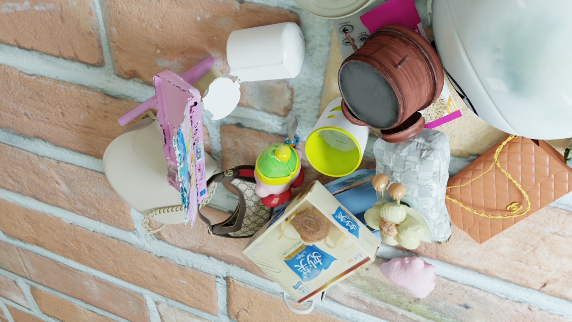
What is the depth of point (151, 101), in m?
0.677
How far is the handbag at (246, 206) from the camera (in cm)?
77.4
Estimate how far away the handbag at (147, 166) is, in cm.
80.9
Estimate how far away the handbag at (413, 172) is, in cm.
59.3
